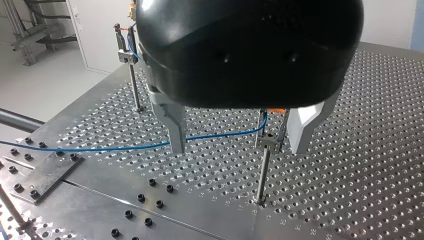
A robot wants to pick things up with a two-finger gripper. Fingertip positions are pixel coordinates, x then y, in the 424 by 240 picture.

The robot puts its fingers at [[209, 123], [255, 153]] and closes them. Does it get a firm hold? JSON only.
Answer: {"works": false, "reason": "slips"}

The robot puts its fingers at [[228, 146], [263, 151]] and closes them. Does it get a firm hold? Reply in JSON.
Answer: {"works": false, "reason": "finger_hits_object"}

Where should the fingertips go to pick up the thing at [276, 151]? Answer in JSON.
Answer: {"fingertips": [[250, 142], [285, 151]]}

